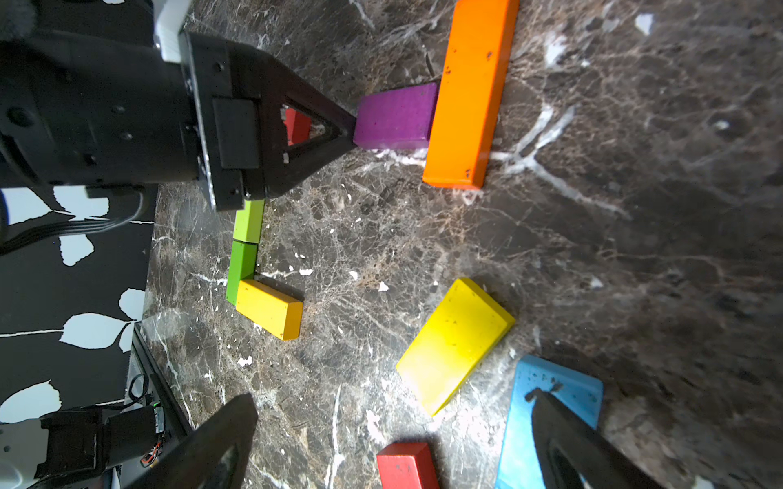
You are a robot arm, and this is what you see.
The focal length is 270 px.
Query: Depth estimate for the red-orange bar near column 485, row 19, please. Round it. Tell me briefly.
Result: I'd estimate 13 centimetres.
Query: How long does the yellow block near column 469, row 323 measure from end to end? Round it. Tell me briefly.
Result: About 6 centimetres.
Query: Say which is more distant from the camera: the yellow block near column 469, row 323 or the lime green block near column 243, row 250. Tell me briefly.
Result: That would be the lime green block.
